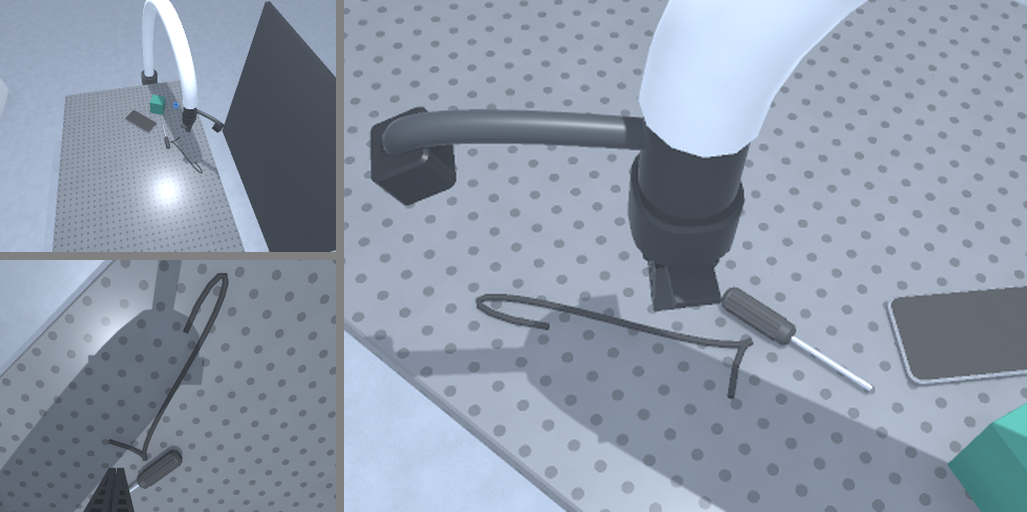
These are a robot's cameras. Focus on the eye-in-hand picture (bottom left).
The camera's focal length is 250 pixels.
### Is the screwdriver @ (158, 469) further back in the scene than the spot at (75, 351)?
Yes

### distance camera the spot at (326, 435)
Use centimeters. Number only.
29.2

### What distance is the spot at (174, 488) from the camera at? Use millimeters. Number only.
301

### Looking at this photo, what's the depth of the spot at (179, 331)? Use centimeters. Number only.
23.4

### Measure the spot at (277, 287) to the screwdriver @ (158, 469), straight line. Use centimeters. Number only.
20.8

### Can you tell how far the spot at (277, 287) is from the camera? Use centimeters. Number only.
22.9

